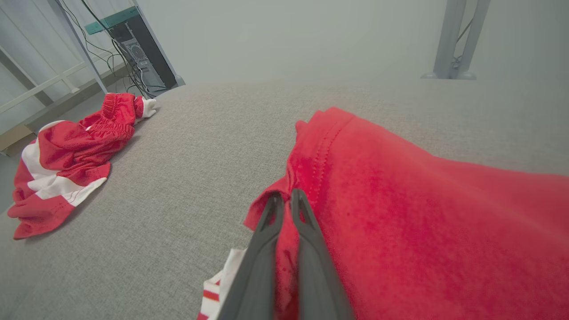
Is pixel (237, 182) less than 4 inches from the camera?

no

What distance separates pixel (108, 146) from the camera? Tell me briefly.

Close to 10.7 inches.

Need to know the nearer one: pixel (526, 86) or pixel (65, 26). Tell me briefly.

It looks like pixel (526, 86) is nearer.

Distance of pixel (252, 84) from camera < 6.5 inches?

no

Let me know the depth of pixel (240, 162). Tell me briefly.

Its depth is about 8.1 inches.

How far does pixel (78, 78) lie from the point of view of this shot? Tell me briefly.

Approximately 84.0 inches.

